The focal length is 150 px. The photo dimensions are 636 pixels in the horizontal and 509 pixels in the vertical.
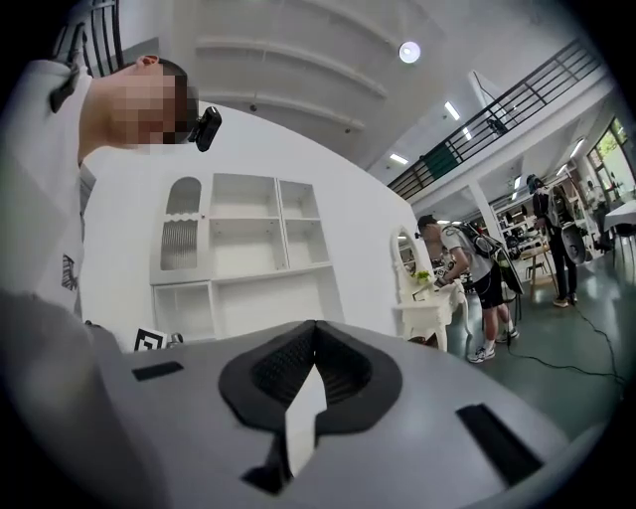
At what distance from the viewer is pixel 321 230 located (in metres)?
1.00

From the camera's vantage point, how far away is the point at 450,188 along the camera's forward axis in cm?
277.2

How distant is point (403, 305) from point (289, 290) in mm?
1094

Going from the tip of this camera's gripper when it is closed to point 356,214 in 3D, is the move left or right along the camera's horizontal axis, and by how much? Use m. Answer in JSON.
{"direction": "right", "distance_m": 0.397}

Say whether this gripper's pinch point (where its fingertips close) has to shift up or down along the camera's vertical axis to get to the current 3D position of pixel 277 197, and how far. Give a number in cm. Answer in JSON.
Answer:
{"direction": "up", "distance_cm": 38.5}

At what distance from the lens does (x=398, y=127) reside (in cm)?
361.2

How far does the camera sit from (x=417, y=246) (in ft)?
5.96

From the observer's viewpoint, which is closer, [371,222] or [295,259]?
[295,259]

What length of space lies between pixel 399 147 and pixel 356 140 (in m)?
1.65

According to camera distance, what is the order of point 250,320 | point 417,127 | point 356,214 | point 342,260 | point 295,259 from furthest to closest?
point 417,127, point 356,214, point 342,260, point 295,259, point 250,320

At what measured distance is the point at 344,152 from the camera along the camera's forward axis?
5.02 m

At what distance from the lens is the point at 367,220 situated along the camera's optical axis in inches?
61.87

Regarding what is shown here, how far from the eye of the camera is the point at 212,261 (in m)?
0.66

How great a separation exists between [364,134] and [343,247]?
5688 mm

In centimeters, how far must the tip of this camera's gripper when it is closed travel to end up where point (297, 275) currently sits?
100.6

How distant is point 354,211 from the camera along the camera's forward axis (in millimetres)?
1520

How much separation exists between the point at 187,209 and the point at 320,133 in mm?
5252

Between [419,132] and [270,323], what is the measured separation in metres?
6.53

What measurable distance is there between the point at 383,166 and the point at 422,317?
632.2 centimetres

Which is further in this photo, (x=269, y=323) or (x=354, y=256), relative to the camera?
(x=354, y=256)

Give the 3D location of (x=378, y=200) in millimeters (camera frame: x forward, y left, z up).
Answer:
(1813, -764, 633)

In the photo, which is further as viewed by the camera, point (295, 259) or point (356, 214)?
point (356, 214)

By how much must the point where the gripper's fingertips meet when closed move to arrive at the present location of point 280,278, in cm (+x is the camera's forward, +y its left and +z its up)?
(92.0, 25.9, -15.3)

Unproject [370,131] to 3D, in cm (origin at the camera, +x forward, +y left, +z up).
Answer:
(447.2, -186.0, 426.4)

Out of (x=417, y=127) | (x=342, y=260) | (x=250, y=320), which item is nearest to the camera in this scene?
(x=250, y=320)

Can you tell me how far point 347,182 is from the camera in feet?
5.38

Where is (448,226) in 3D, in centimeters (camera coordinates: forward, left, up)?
(112.1, -119.2, 21.4)
